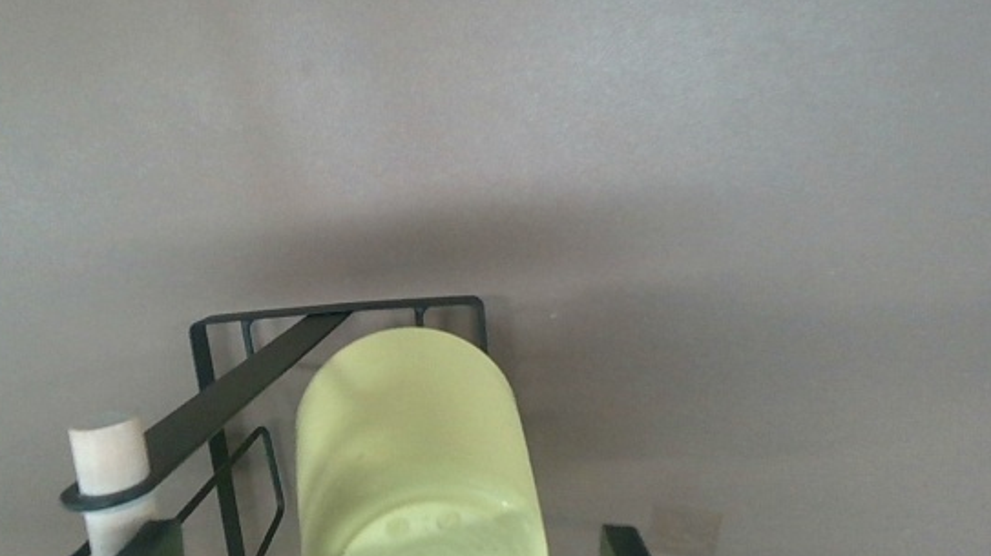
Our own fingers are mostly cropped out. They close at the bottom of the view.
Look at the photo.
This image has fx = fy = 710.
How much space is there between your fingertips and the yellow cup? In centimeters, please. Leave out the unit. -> 0.8
